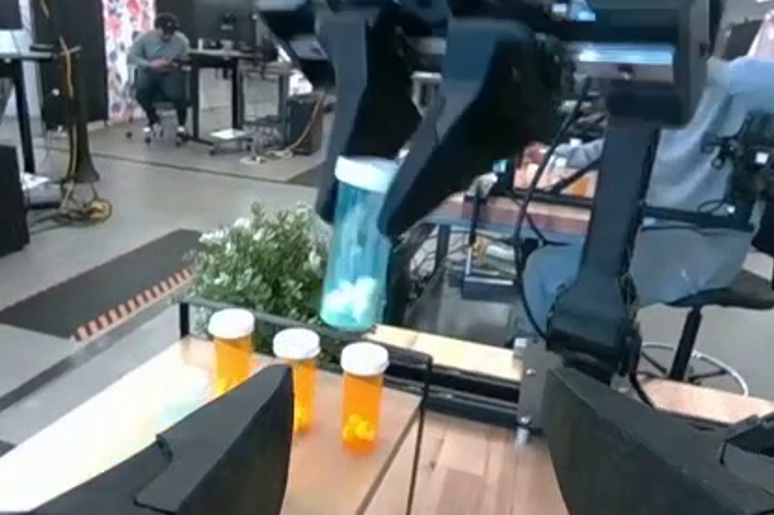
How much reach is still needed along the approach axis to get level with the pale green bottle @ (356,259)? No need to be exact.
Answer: About 0.10 m.
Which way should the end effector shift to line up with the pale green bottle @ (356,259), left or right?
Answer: Left.
